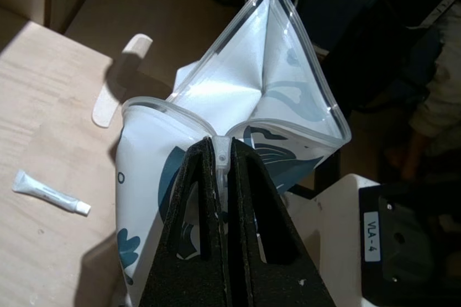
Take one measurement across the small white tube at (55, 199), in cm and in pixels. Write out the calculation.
Actual size ~ 7.2 cm
Edges: (14, 179), (87, 215)
Size in the image = sqrt((87 - 14)**2 + (215 - 179)**2) = 81 px
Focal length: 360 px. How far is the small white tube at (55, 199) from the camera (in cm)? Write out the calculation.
Distance = focal length * actual size / size in the image = 360 * 7.2 / 81 = 32.0 cm
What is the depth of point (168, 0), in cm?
176.0
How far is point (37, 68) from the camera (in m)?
0.40
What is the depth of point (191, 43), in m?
1.69
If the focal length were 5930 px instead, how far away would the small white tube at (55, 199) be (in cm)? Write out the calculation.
Distance = focal length * actual size / size in the image = 5930 * 7.2 / 81 = 527.1 cm
